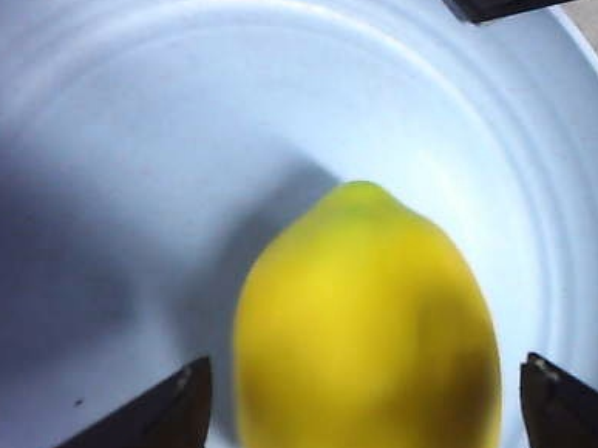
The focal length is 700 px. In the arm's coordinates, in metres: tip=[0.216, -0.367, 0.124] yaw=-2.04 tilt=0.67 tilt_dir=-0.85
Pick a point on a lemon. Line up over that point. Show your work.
Lemon: at (365, 366)
Going straight down, the gripper lands at: (367, 379)
Error right in the image ≈ 0.000 m
Error up in the image ≈ 0.002 m
Image right, in the arm's axes = (cos(yaw), sin(yaw)) = (cos(-2.04), sin(-2.04)) = (-0.452, -0.892)
Image up, in the arm's axes = (-sin(yaw), cos(yaw)) = (0.892, -0.452)
Move = error right × image right + error up × image up = 0.000 × (-0.452, -0.892) + 0.002 × (0.892, -0.452) = (0.002, -0.001) m
New position = tip + move = (0.216, -0.367) + (0.002, -0.001) = (0.218, -0.368) m
Distance to move = √(0.002² + (-0.001)²) = 0.002 m
Lined up to begin with (within 0.02 m)? 0.002 < 0.02, so yes
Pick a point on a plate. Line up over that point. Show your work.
Plate: at (50, 175)
Going straight down, the gripper lands at: (367, 379)
Error right in the image ≈ -0.069 m
Error up in the image ≈ 0.058 m
Image right, in the arm's axes = (cos(yaw), sin(yaw)) = (cos(-2.04), sin(-2.04)) = (-0.452, -0.892)
Image up, in the arm's axes = (-sin(yaw), cos(yaw)) = (0.892, -0.452)
Move = error right × image right + error up × image up = -0.069 × (-0.452, -0.892) + 0.058 × (0.892, -0.452) = (0.083, 0.035) m
New position = tip + move = (0.216, -0.367) + (0.083, 0.035) = (0.299, -0.332) m
Distance to move = √(0.083² + 0.035²) = 0.090 m
Lined up to begin with (within 0.02 m)? 0.090 ≥ 0.02, so no
